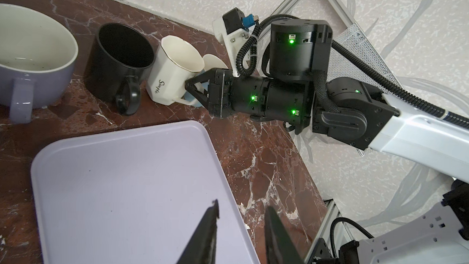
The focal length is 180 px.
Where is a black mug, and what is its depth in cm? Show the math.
Pixel: (119, 64)
Edges: (107, 101), (131, 28)
Size in pixels = √((131 - 107)² + (101 - 28)²) = 77 px
Real size ≈ 12.1 cm
Distance from the camera = focal length · real size / size in pixels = 180 · 12.1 / 77 = 28.3 cm
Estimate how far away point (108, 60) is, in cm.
25.6
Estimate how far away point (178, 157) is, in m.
0.355
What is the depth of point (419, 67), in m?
0.559
